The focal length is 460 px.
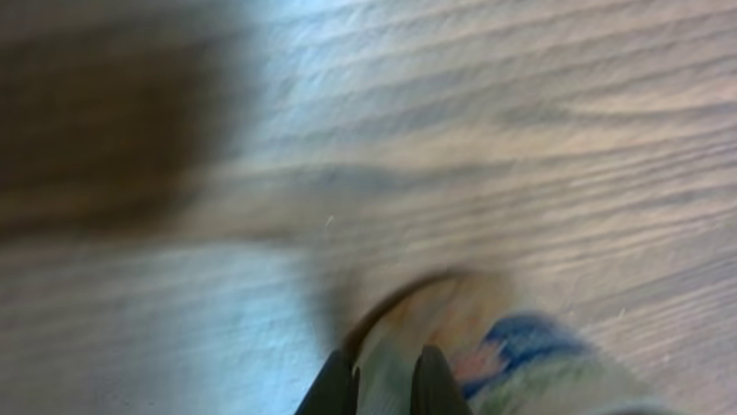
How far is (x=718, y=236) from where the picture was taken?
0.176 m

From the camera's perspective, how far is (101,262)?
0.100 meters

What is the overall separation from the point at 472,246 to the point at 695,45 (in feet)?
0.303

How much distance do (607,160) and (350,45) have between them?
0.090m

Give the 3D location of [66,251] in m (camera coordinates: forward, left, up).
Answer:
(0.097, 0.066, -0.010)

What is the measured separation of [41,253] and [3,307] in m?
0.015

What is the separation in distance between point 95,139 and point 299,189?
0.045m

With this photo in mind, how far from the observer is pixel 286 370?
12.7 centimetres

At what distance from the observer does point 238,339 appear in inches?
4.66

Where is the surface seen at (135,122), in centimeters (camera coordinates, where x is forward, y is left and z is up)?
(9.3, 4.9, 1.8)

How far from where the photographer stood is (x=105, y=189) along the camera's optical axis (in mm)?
96

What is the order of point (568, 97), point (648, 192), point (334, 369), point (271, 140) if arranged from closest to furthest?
point (334, 369)
point (271, 140)
point (568, 97)
point (648, 192)

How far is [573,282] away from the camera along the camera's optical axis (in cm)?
15.6

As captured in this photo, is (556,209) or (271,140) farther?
(556,209)

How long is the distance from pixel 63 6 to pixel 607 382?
0.430ft

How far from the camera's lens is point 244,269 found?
113mm

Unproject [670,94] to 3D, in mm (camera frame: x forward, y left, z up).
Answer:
(143, -94, 35)

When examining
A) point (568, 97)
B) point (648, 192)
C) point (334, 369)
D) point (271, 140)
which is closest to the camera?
point (334, 369)

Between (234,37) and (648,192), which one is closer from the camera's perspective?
(234,37)

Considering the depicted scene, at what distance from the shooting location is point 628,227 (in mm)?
157

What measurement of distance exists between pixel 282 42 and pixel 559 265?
0.365ft

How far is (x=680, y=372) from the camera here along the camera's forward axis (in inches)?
7.83

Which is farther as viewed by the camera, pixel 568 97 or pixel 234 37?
pixel 568 97
